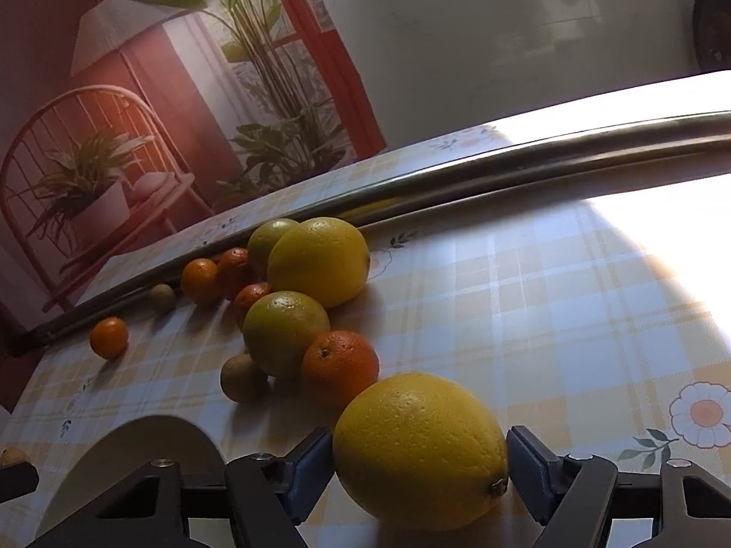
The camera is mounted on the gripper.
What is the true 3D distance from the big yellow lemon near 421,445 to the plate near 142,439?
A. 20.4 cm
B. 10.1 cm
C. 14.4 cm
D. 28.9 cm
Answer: A
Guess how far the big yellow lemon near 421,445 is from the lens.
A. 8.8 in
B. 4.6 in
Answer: B
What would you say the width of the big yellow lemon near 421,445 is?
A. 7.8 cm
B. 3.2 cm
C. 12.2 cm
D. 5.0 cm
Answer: D
